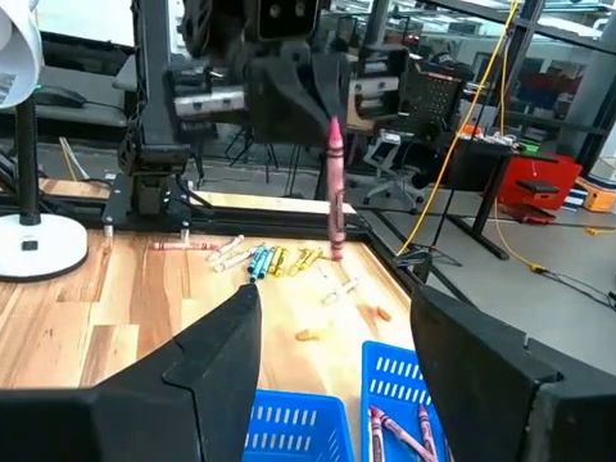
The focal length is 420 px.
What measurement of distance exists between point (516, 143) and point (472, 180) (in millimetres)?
983

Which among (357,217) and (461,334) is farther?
(357,217)

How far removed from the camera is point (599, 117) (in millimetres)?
4504

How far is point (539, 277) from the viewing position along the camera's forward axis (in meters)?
2.802

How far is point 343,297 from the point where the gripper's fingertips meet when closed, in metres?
0.464

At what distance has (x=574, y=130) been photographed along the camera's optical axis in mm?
4423

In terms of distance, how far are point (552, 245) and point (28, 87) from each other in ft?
12.425

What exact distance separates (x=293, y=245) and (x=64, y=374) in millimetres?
381

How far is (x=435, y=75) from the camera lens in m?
2.158

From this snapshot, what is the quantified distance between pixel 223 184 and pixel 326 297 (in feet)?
9.016

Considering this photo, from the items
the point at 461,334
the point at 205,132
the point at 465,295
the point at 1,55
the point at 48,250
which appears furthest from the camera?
the point at 465,295

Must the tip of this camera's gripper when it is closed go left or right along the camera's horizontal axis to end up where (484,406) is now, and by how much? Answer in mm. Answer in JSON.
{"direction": "right", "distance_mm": 21}

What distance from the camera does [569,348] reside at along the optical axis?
6.924 ft

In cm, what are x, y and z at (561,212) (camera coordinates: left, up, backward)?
(-262.0, 19.2, -430.4)

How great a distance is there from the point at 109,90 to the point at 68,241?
29.90 inches

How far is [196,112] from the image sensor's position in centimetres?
28.9

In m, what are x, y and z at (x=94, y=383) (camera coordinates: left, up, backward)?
(0.187, -0.133, -0.359)

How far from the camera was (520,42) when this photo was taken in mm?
3677

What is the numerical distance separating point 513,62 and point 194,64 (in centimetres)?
416.6

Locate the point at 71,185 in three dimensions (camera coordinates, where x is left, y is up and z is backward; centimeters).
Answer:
(40.3, 7.8, -69.9)

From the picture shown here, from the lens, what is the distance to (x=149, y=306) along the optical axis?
468 millimetres

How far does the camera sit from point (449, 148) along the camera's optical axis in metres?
2.340

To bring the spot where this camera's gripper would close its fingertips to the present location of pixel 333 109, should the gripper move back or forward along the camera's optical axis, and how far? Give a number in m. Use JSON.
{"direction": "forward", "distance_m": 0.153}

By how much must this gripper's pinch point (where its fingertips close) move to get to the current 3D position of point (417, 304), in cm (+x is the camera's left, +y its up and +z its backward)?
(-1.7, 0.1, 0.9)

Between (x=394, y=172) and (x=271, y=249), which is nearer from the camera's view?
(x=271, y=249)

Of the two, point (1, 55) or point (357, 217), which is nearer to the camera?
point (1, 55)

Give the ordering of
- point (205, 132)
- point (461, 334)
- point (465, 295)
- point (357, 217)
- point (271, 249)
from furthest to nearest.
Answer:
point (465, 295) → point (357, 217) → point (271, 249) → point (205, 132) → point (461, 334)
